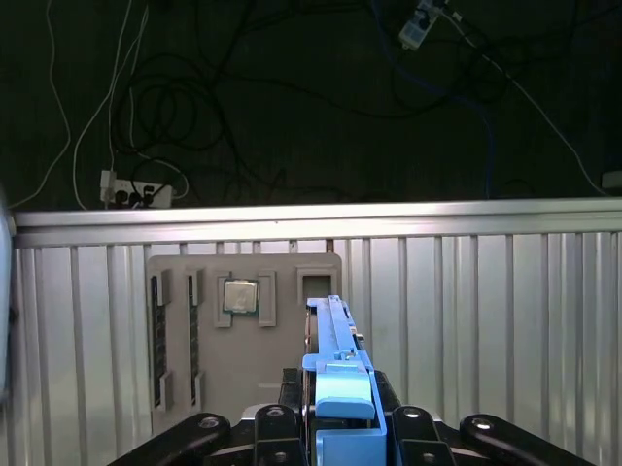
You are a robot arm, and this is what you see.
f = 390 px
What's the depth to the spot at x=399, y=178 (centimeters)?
roughly 126.5 cm
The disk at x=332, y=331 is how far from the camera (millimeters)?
roughly 184 mm
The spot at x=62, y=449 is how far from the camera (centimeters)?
roughly 42.4 cm
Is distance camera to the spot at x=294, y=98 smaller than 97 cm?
no
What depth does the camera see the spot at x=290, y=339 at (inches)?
roughly 16.3 in
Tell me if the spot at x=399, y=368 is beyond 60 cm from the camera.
no
